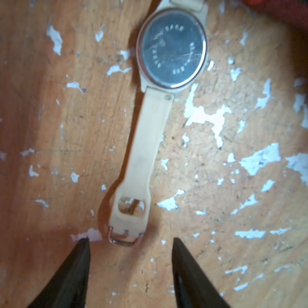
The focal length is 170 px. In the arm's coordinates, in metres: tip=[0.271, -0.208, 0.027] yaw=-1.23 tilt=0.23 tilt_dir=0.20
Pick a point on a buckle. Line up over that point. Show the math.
Buckle: pixel (124, 242)
Where the gripper would land: (129, 232)
Error right in the image ≈ -0.003 m
Error up in the image ≈ -0.008 m
Image right, in the arm's axes = (cos(yaw), sin(yaw)) = (cos(-1.23), sin(-1.23)) = (0.334, -0.942)
Image up, in the arm's axes = (-sin(yaw), cos(yaw)) = (0.942, 0.334)
Move = error right × image right + error up × image up = -0.003 × (0.334, -0.942) + (-0.008) × (0.942, 0.334) = (-0.009, 0.000) m
Goal = tip + move = (0.271, -0.208) + (-0.009, 0.000) = (0.262, -0.208) m
Length of the move = √((-0.009)² + 0.000²) = 0.009 m
Lined up before the move (within 0.02 m)? 0.009 < 0.02, so yes
